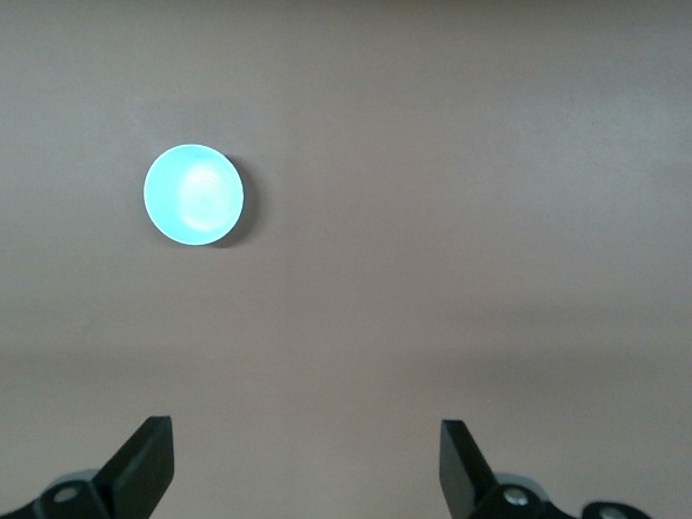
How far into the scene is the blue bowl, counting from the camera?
It's roughly 58.0 cm from the lens.
